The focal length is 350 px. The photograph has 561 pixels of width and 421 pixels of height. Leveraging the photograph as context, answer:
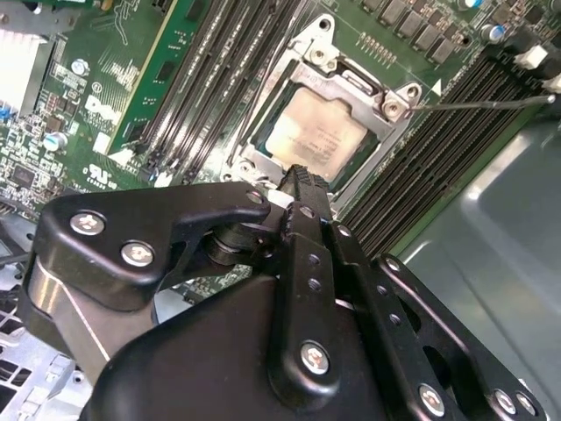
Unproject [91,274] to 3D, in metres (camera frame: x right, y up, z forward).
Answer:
(-0.035, -0.012, 0.064)

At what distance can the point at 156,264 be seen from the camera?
0.227 feet

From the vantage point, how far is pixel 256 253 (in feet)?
0.372

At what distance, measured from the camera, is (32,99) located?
18.0 cm

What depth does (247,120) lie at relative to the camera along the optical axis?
183 millimetres

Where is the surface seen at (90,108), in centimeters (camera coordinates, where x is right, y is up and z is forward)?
(-10.1, 5.4, 18.5)

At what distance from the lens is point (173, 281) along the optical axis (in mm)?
96

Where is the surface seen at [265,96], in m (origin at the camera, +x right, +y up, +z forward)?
(-0.007, 0.057, 0.179)

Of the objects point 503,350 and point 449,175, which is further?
point 449,175

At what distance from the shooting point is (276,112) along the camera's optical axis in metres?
0.179

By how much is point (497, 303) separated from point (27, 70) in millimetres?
246

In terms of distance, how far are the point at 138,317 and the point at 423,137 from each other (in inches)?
6.67

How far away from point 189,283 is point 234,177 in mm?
87

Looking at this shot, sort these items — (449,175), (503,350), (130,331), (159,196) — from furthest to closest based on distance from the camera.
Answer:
(449,175), (503,350), (159,196), (130,331)

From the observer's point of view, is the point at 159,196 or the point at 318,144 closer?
the point at 159,196

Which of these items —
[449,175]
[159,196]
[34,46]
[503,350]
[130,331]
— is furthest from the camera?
[449,175]

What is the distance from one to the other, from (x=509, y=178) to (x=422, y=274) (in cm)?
7.0

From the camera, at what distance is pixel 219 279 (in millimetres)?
237

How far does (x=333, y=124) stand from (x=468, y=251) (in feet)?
0.315

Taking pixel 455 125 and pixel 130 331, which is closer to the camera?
pixel 130 331

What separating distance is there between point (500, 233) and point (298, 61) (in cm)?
13.0

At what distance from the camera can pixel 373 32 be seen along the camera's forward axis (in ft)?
0.545

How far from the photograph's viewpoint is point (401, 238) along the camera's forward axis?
21.7cm
